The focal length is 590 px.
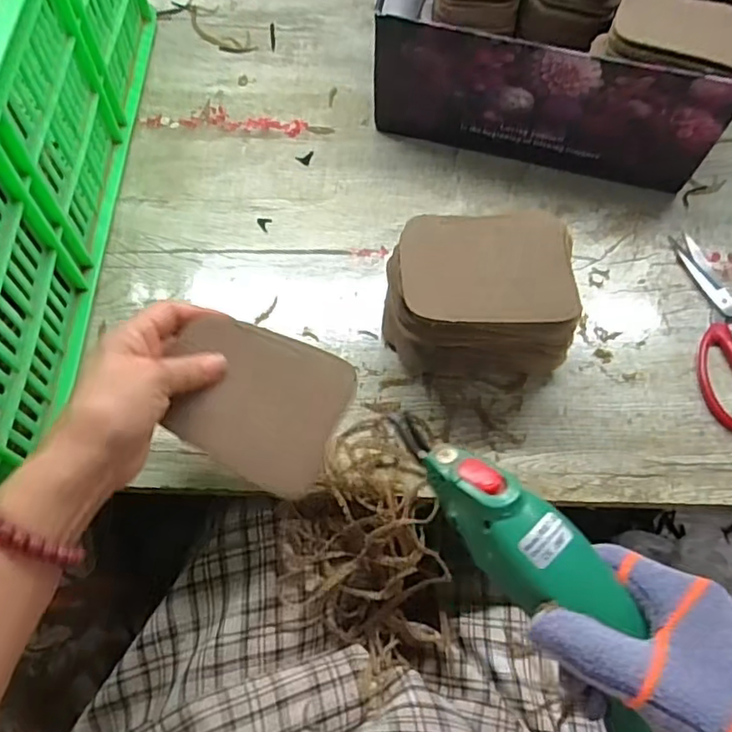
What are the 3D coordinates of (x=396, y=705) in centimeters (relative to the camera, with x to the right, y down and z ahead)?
(2.0, 22.7, 39.6)

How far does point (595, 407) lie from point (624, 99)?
0.851 ft

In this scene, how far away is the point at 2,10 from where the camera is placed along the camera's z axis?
36.0cm

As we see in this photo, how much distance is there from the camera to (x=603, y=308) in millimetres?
512

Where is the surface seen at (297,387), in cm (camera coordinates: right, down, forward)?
(-4.5, 1.4, 38.9)

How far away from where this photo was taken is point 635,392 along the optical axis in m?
0.47

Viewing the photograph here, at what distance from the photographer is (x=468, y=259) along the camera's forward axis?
1.401ft

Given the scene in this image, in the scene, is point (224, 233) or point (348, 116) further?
point (348, 116)

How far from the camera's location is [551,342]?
1.395ft

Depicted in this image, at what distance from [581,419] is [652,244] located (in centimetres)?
20.0

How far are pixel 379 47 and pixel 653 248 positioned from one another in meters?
0.31

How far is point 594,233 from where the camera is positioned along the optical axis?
1.810 feet

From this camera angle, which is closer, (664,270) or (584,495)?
(584,495)

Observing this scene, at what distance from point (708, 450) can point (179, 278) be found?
45.3 cm

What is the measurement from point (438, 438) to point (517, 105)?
1.011ft

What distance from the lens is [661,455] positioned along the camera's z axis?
0.45 meters

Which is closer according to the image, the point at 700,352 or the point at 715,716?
the point at 715,716

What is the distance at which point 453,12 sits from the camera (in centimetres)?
60.5

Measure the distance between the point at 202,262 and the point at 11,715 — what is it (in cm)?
73.8

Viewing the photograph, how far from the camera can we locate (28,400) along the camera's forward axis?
15.86 inches

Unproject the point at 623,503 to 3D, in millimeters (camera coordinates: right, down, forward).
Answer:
(192, 102, 441)

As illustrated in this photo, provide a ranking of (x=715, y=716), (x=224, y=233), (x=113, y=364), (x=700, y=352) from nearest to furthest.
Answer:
(x=715, y=716)
(x=113, y=364)
(x=700, y=352)
(x=224, y=233)

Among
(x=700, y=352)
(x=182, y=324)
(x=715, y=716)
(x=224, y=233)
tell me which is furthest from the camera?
(x=224, y=233)
